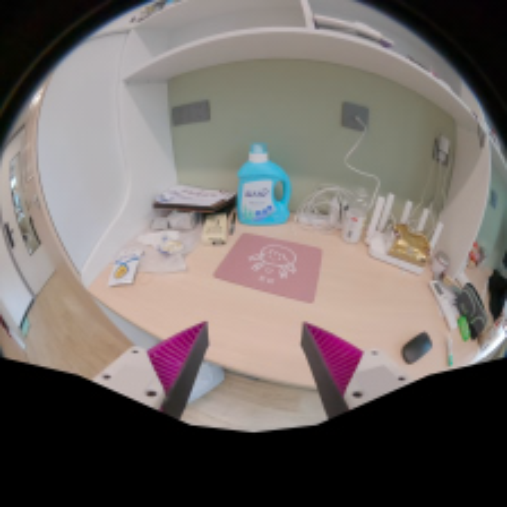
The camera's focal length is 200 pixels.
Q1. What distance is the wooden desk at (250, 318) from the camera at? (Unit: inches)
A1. Close to 16.2 inches.

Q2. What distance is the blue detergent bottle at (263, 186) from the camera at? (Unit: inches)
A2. Close to 23.5 inches.

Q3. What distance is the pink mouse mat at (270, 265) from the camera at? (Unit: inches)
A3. Close to 21.1 inches.

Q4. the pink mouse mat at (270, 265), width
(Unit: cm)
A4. Maybe 26.4 centimeters.

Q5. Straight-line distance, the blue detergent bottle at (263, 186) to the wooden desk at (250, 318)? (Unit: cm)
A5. Close to 39.6 centimeters.

